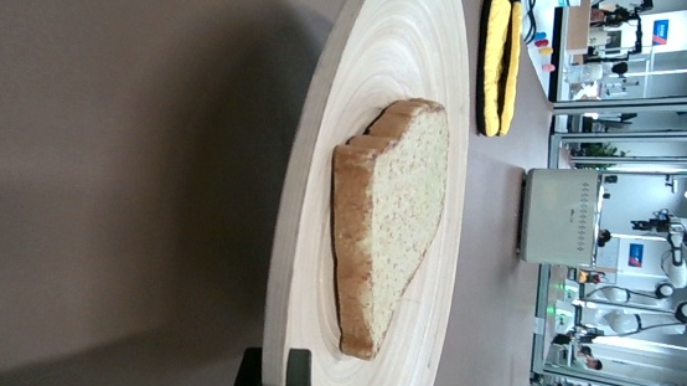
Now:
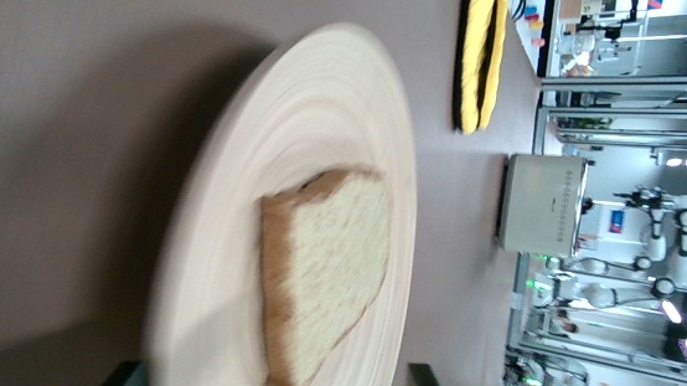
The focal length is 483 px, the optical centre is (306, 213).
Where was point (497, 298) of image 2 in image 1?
[521, 313]
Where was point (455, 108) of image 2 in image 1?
[479, 112]
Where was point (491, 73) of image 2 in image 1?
[509, 83]
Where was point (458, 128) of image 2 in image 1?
[481, 132]
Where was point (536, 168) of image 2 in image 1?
[553, 181]
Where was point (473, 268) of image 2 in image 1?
[497, 273]
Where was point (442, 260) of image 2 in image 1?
[470, 254]
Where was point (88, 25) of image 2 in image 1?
out of view
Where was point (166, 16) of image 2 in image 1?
out of view
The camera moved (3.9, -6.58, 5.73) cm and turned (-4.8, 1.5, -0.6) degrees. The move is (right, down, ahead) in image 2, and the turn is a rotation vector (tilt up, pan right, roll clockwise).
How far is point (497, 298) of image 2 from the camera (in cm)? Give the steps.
In image 1: (521, 313)
Lens distortion: small
Corrected for the turn = (521, 313) rotated by (4.8, -1.5, 0.6) degrees = (502, 273)
Parallax in y = 273 − 298 = -25 px
Pixels from centre = 273 − 213 = 60 px
Depth = (focal length × move down − pixels from centre × move ahead) ÷ parallax = (483 × (-6.58) − 60 × 5.73) ÷ (-25) = (-3178.14 − 343.8) ÷ (-25) = -3521.94 ÷ (-25) = 140.9 cm
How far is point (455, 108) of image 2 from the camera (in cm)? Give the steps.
In image 1: (479, 112)
Lens distortion: small
Corrected for the turn = (479, 112) rotated by (4.8, -1.5, 0.6) degrees = (470, 72)
Parallax in y = 72 − 108 = -36 px
Pixels from centre = 72 − 213 = -141 px
Depth = (focal length × move down − pixels from centre × move ahead) ÷ parallax = (483 × (-6.58) − (-141) × 5.73) ÷ (-36) = (-3178.14 − (-807.93)) ÷ (-36) = -2370.21 ÷ (-36) = 65.8 cm
